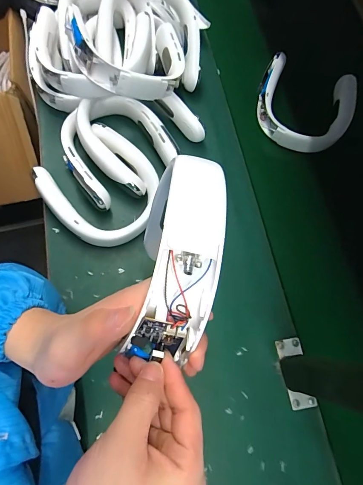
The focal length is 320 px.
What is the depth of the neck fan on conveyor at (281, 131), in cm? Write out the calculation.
Opposite edges: (259, 89), (352, 120)
True size ≈ 20.1 cm
Size in the image = √((352 - 259)² + (120 - 89)²) = 98 px
Depth = focal length · true size / size in the image = 320 · 20.1 / 98 = 65.6 cm
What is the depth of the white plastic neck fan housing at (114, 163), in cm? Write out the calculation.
Opposite edges: (80, 101), (145, 194)
True size ≈ 21.0 cm
Size in the image = √((145 - 80)² + (194 - 101)²) = 113 px
Depth = focal length · true size / size in the image = 320 · 21.0 / 113 = 59.5 cm
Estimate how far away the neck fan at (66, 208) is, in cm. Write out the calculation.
Opposite edges: (95, 124), (152, 206)
True size ≈ 17.6 cm
Size in the image = √((152 - 95)² + (206 - 124)²) = 100 px
Depth = focal length · true size / size in the image = 320 · 17.6 / 100 = 56.3 cm
